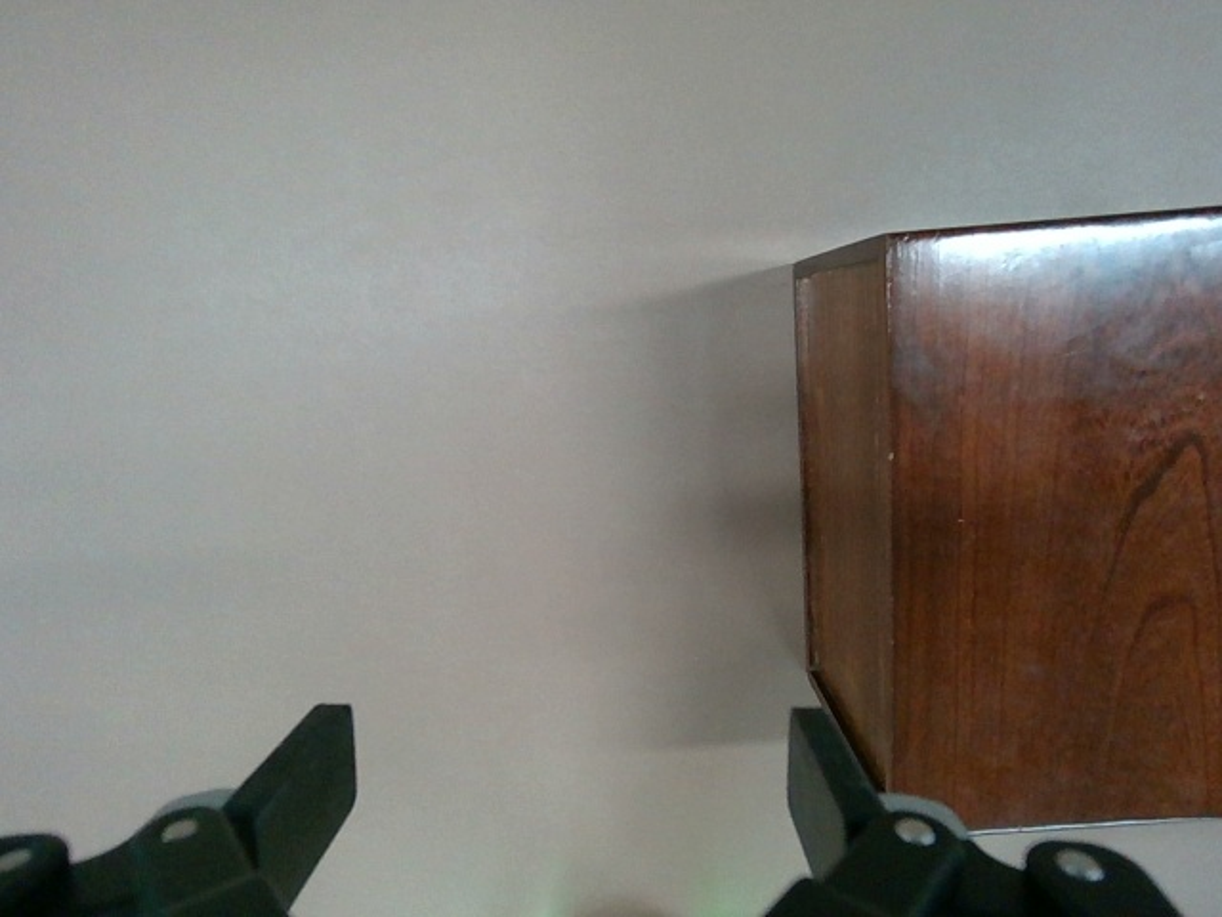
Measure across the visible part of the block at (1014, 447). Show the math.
Actual size ~ 33.6 cm
Edges: (1007, 225), (1028, 823)
Size in pixels = sqrt((1028 - 1007)**2 + (823 - 225)**2) = 598 px
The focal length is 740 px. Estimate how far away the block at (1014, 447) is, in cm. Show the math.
Depth = focal length * actual size / size in pixels = 740 * 33.6 / 598 = 41.6 cm
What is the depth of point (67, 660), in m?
0.648
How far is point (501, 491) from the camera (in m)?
0.615
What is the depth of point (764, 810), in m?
0.669
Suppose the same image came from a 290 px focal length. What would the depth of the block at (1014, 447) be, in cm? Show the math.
Depth = focal length * actual size / size in pixels = 290 * 33.6 / 598 = 16.3 cm
